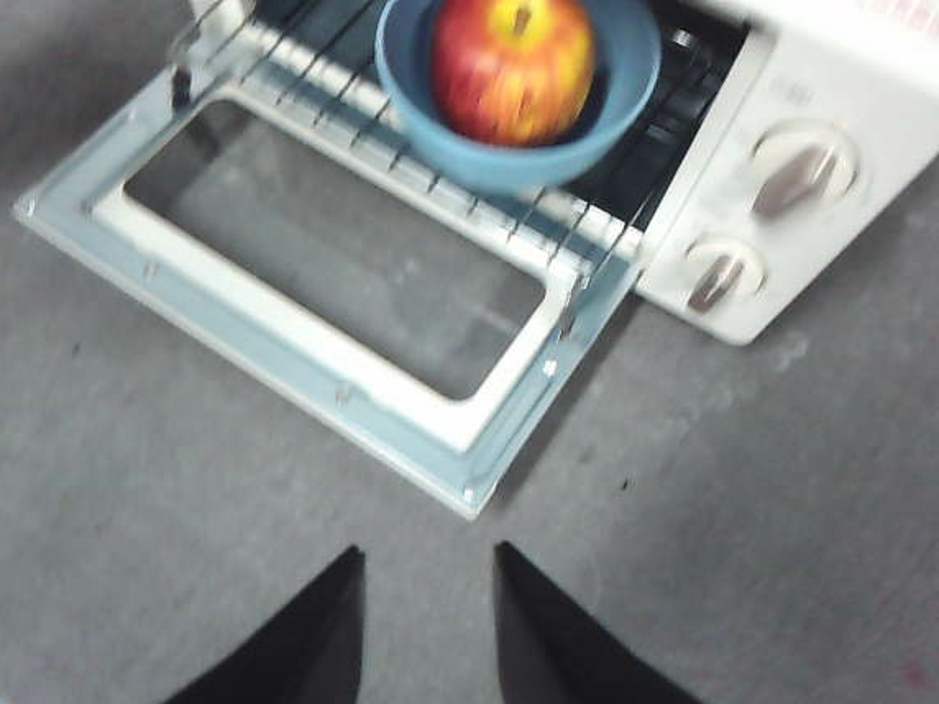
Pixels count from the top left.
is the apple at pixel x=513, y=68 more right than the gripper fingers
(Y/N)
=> Y
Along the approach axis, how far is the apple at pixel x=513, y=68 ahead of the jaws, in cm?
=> 22.7 cm
